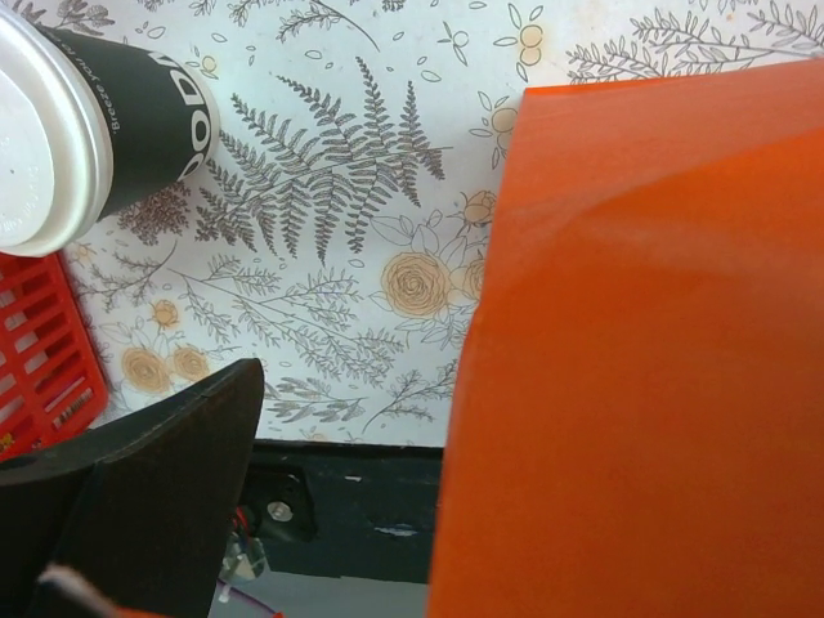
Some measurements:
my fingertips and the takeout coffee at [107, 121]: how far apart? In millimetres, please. approx 145 millimetres
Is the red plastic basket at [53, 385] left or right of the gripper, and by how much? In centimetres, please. Estimate: 22.3 centimetres to the left.
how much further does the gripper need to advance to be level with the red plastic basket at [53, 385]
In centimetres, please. Around 8.6 centimetres forward.
